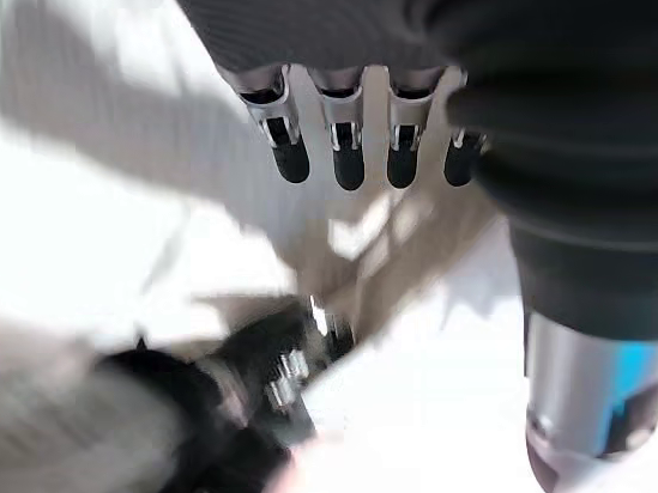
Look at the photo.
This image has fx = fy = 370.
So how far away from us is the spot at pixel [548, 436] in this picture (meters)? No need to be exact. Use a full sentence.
The depth of the spot at pixel [548, 436] is 0.07 m.
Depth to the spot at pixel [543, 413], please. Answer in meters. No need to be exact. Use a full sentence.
Measured from the camera, the spot at pixel [543, 413] is 0.07 m away.
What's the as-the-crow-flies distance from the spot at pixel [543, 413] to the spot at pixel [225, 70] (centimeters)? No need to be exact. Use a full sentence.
From the spot at pixel [543, 413] to the spot at pixel [225, 70] it is 10 cm.
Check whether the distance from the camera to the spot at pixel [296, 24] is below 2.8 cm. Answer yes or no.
no
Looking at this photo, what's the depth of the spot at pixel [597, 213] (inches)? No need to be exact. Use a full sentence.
The spot at pixel [597, 213] lies at roughly 2 in from the camera.
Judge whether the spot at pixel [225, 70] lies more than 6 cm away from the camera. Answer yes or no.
yes
